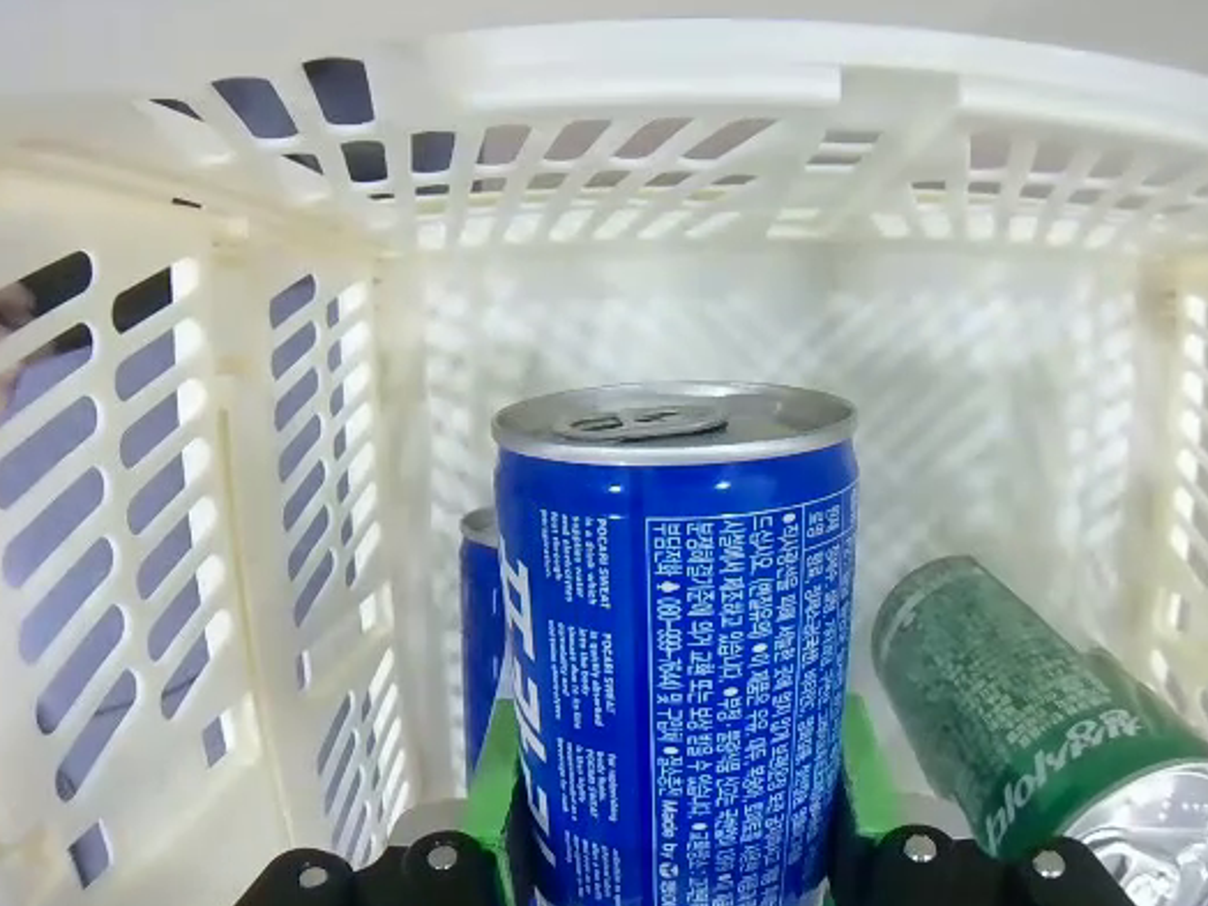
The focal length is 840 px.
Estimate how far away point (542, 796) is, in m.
0.114
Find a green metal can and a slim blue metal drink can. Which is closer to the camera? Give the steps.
Green metal can: pixel (1059, 725), depth ≈ 13.1 cm
Slim blue metal drink can: pixel (672, 701), depth ≈ 10.2 cm
Depths: 10.2 < 13.1
Closer: slim blue metal drink can
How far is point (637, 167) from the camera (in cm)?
13.8
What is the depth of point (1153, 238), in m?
0.177
